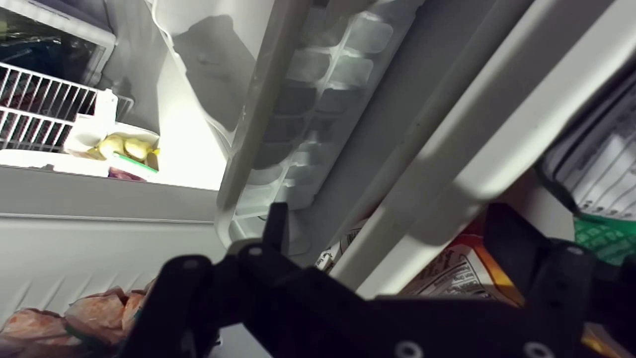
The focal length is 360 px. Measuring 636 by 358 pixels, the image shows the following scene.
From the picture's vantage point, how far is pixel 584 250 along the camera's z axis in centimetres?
11.6

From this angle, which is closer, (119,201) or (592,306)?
(592,306)

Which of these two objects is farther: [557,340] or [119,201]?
[119,201]

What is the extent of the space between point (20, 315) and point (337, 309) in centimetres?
56.0

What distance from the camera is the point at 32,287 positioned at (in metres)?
0.446

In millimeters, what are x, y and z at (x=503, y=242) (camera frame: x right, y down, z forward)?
(73, 25, 145)

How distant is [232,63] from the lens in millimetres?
712

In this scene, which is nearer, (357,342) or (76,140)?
(357,342)

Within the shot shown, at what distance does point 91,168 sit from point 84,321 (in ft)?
1.392

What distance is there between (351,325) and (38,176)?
18.64 inches

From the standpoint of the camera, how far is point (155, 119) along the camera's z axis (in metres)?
0.924

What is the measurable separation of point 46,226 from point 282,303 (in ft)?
1.340

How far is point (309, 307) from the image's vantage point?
8.5 centimetres

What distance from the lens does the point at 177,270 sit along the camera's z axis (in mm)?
103

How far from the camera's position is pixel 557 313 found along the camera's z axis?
8.2 centimetres

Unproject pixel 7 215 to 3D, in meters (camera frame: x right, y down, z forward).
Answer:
(-0.313, 0.036, 0.364)

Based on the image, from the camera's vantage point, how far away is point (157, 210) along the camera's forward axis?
19.49 inches
